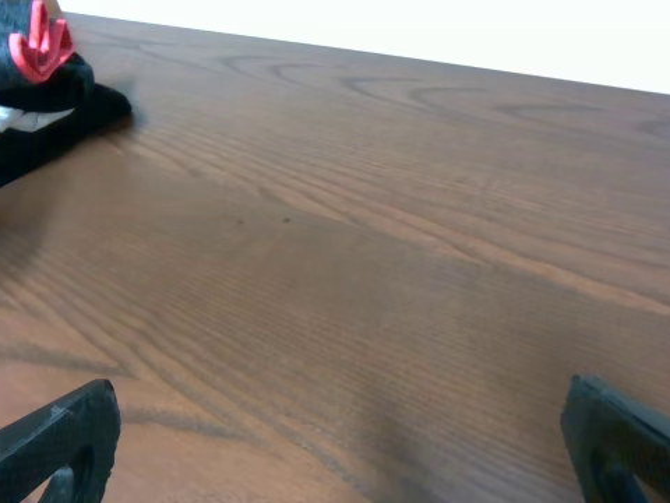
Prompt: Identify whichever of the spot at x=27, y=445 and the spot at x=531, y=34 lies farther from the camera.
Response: Between the spot at x=531, y=34 and the spot at x=27, y=445, the one that lies farther from the camera is the spot at x=531, y=34.

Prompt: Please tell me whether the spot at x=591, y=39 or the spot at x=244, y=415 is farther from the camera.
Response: Comparing the spot at x=244, y=415 and the spot at x=591, y=39, the more distant object is the spot at x=591, y=39.

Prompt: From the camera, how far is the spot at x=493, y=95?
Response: The distance from the camera to the spot at x=493, y=95 is 510 millimetres.

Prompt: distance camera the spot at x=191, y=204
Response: The spot at x=191, y=204 appears at a camera distance of 390 millimetres.

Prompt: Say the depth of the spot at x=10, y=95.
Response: The photo places the spot at x=10, y=95 at a depth of 396 millimetres.

